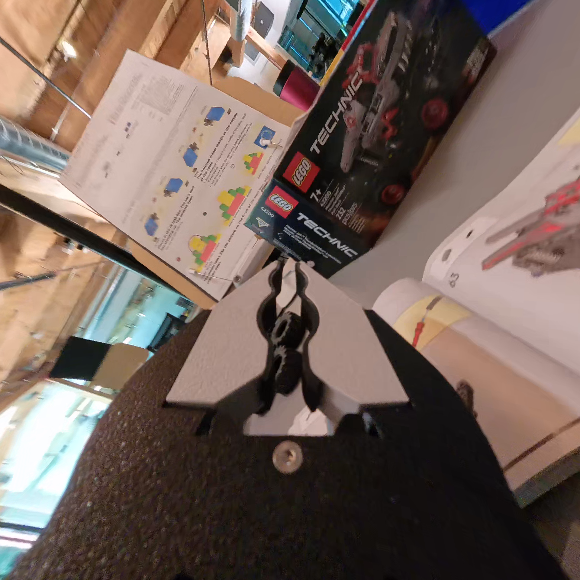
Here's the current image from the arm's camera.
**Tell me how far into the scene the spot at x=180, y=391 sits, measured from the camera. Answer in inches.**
That's 2.6 in.

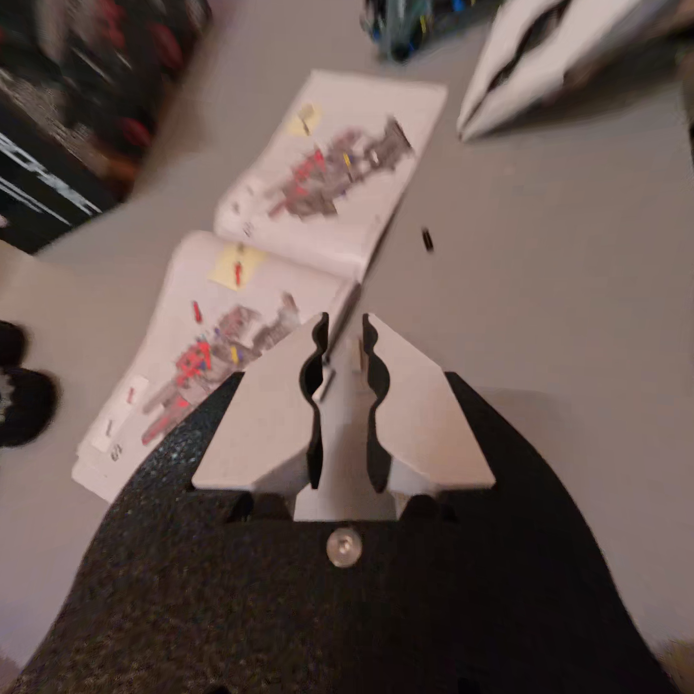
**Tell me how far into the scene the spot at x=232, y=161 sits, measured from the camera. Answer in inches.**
That's 10.1 in.

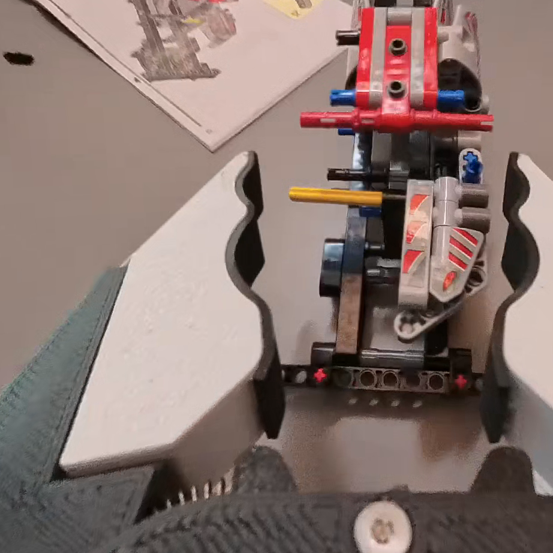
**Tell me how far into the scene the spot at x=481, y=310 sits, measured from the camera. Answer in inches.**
That's 7.4 in.

